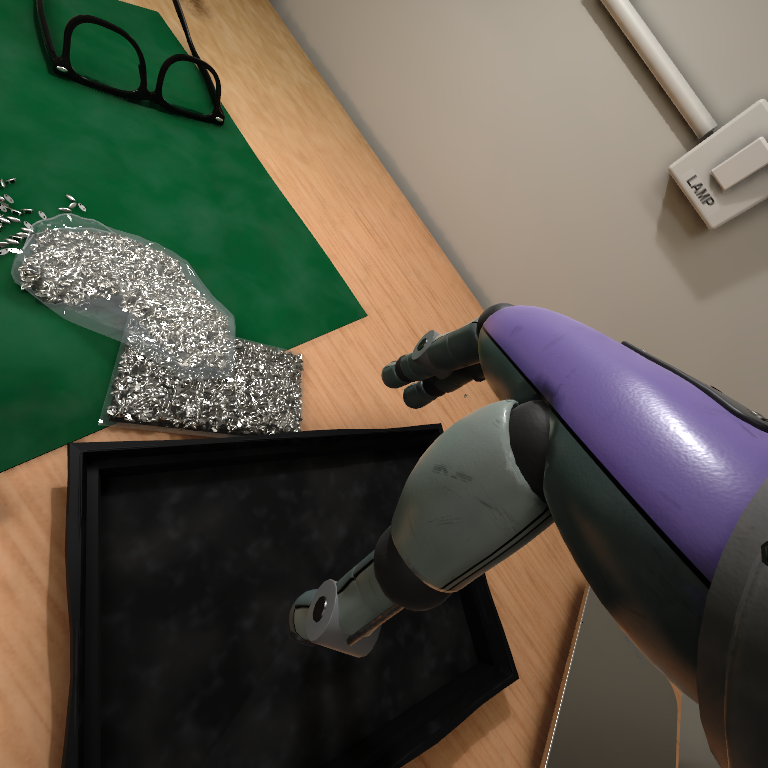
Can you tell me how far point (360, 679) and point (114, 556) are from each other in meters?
0.179

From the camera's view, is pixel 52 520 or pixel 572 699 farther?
pixel 572 699

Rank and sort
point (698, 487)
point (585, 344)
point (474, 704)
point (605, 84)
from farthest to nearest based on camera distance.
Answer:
point (605, 84)
point (474, 704)
point (585, 344)
point (698, 487)

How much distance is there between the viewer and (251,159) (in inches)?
16.82

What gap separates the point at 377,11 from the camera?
539 mm

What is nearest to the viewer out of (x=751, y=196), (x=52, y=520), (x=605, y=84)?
(x=52, y=520)

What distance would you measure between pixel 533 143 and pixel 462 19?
0.174 m

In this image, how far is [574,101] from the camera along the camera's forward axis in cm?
45.3

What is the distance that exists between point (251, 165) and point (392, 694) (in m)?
0.499

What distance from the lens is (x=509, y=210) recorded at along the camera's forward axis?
21.25 inches

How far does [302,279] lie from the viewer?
15.64 inches

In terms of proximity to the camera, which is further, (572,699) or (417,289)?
(417,289)

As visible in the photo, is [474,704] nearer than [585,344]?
No

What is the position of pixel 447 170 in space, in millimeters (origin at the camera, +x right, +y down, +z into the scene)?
(91, -307, 567)

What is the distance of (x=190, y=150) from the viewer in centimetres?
38.1

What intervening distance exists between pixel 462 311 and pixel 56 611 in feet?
1.648

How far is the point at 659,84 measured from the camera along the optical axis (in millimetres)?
408

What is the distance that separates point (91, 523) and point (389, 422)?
24.3 cm

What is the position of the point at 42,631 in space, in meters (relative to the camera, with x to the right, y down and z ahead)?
(-0.168, 0.122, 0.194)

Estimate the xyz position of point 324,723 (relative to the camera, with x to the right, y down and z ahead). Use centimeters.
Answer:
(-3.7, 21.3, 24.8)

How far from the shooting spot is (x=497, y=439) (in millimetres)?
80

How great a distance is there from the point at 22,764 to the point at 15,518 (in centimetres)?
10.8

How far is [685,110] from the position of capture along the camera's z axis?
0.394 meters
